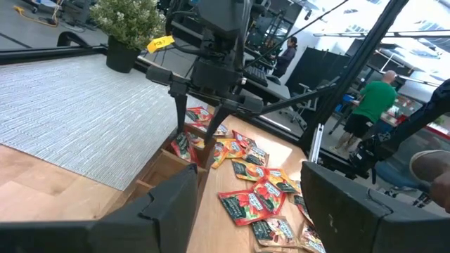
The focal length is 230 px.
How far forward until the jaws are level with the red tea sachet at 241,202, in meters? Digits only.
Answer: 0.208
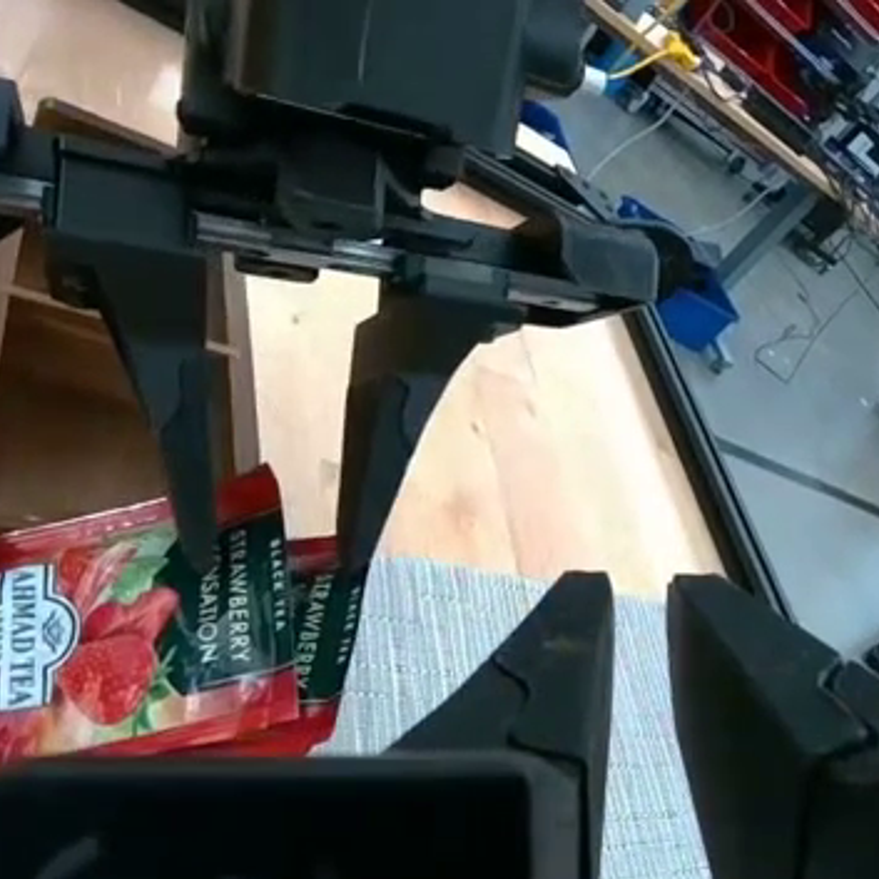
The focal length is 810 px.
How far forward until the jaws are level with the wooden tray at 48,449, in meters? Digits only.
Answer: 0.145
